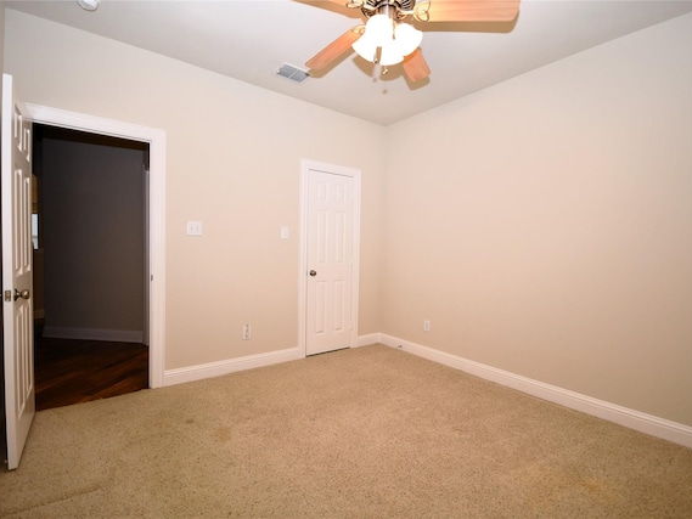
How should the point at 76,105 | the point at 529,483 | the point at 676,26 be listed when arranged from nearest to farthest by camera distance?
the point at 529,483
the point at 676,26
the point at 76,105

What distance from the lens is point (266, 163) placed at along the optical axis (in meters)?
3.56

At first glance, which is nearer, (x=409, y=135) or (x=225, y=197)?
(x=225, y=197)

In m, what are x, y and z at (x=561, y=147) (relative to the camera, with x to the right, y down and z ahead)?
(1.70, -0.88, 2.77)

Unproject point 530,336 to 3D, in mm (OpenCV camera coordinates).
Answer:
(1572, 650, 2980)

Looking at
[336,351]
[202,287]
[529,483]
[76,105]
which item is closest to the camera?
[529,483]

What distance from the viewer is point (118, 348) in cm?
427

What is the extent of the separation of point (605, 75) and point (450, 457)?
282 centimetres

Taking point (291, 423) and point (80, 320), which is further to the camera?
point (80, 320)

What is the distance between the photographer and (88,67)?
2.68m

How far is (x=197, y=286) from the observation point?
126 inches

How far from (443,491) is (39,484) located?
2.02 meters

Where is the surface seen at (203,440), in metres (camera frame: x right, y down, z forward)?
(-0.88, 1.12, 2.22)

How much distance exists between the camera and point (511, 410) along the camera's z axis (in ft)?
8.72

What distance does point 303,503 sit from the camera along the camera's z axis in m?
1.69

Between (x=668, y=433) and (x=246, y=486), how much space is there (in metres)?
2.64

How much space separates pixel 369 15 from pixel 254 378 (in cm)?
289

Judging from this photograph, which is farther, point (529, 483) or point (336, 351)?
point (336, 351)

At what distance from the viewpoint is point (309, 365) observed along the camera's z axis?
11.9 ft

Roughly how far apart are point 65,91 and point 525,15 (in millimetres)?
3204

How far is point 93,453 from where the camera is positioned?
208 centimetres

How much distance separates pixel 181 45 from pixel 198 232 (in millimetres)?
1474

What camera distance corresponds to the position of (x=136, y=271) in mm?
4620
